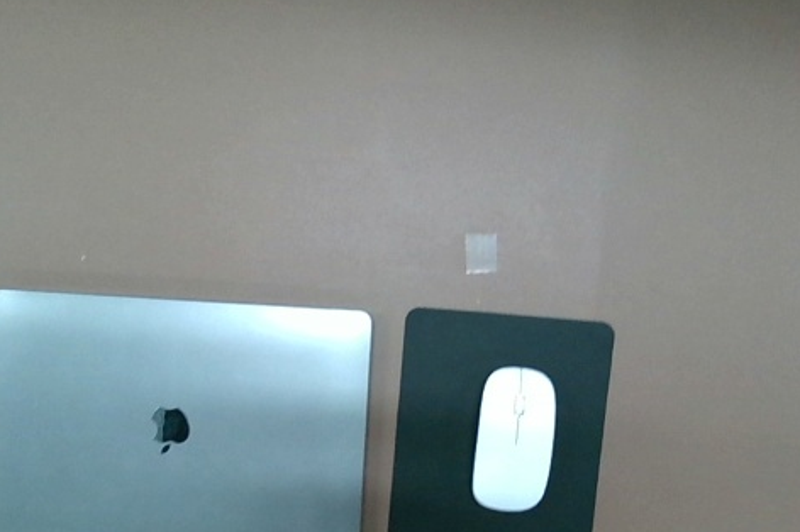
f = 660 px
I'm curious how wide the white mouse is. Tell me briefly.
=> About 5.9 cm across.
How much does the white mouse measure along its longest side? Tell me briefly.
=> My estimate is 11.4 cm.
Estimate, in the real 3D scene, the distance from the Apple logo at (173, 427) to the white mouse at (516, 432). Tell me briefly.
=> That's roughly 27.1 cm.
